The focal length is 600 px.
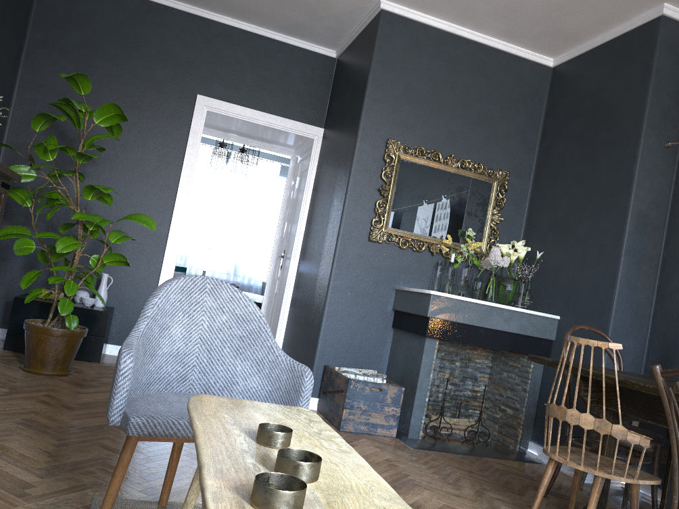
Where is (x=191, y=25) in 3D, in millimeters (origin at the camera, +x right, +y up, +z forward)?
(-1263, 1949, 5136)

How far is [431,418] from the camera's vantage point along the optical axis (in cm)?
417

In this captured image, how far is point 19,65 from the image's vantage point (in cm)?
474

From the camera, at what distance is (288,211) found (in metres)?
6.28

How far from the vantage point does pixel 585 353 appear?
3828 mm

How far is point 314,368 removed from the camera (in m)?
4.26

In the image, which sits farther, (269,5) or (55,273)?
(269,5)

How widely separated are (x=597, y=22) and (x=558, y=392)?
2539 mm

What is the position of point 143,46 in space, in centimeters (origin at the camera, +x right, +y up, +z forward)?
(-163, 173, 502)

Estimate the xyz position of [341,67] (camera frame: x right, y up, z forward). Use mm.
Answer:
(21, 1626, 5254)

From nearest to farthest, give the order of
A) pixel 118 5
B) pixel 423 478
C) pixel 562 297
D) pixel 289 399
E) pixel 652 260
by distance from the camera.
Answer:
pixel 289 399 → pixel 423 478 → pixel 652 260 → pixel 562 297 → pixel 118 5

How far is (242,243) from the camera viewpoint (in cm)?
975

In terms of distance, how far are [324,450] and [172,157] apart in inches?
172

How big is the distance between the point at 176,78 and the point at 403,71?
1957mm

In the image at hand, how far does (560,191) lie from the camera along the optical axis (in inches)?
174

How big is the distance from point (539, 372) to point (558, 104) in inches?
81.6

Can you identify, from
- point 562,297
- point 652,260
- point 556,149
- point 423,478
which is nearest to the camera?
point 423,478

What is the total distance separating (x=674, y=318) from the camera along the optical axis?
360 centimetres

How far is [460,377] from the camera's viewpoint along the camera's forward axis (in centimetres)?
455

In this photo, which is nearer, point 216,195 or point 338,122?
point 338,122

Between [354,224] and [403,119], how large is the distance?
87cm

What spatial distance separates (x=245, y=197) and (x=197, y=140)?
4720mm

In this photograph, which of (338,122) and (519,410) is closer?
(519,410)
